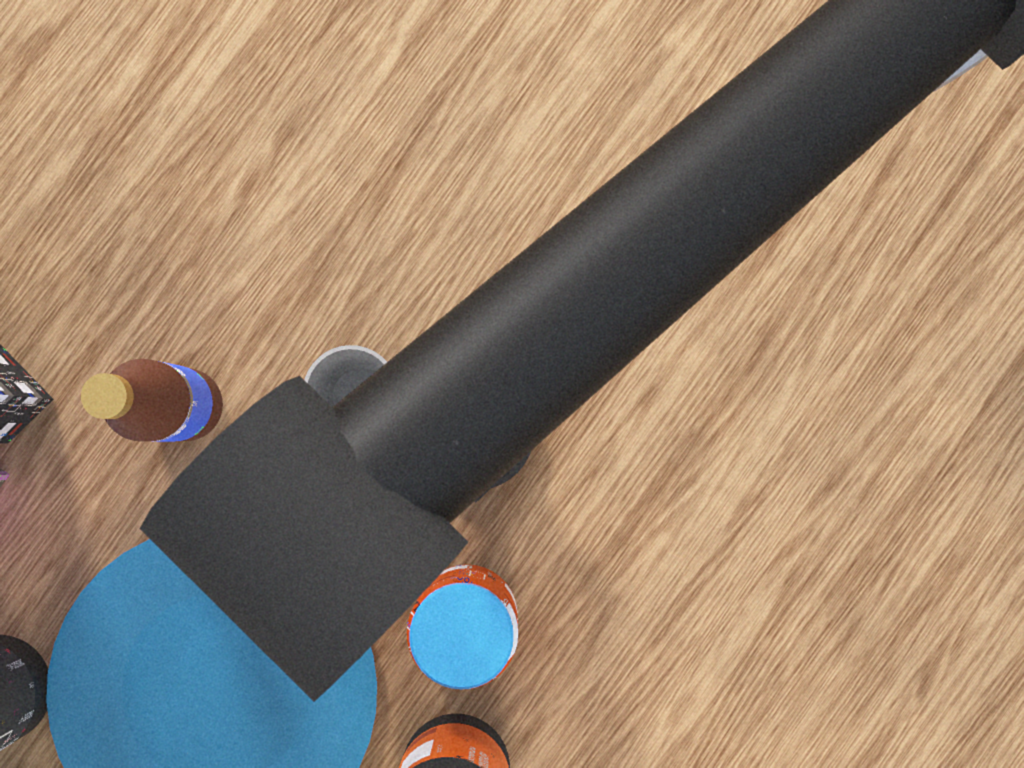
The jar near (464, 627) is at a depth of 1.00 metres.
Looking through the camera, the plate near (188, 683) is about 1.13 metres away.
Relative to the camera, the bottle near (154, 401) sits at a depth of 0.97 metres.
